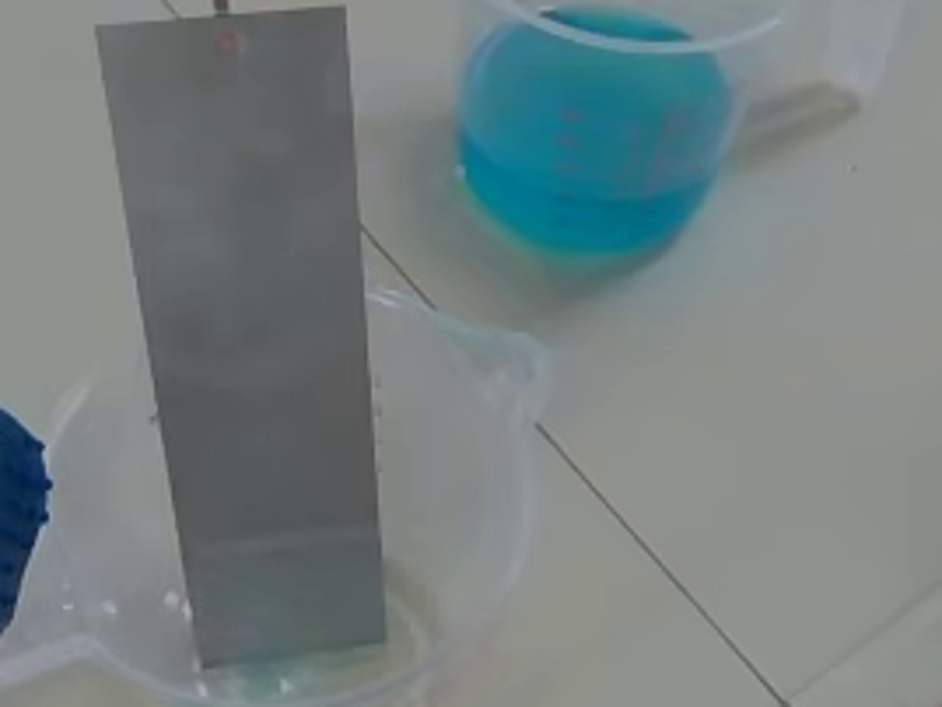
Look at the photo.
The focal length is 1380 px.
> Is the blue solution @ column 590, row 145 more than 3 centimeters in width? Write 1 for yes and 0 for no.
1
> Looking at this photo, what's the depth of the blue solution @ column 590, row 145? Round it.
roughly 35 centimeters
